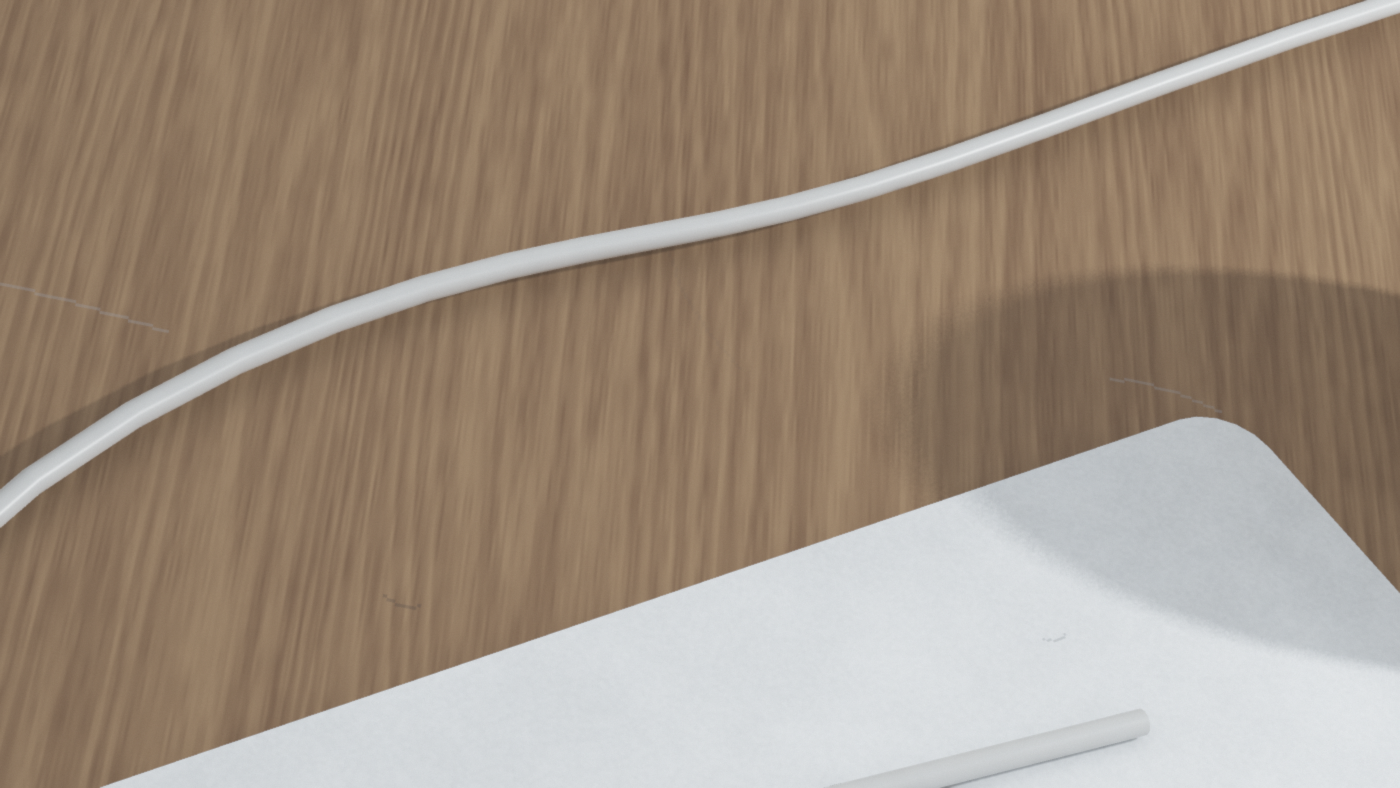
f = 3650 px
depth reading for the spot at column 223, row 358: 44 centimetres.
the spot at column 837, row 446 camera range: 46 centimetres.
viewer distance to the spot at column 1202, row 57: 53 centimetres.
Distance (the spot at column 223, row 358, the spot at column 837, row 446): 8 centimetres.
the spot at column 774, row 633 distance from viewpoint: 43 centimetres.
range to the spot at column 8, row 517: 42 centimetres.
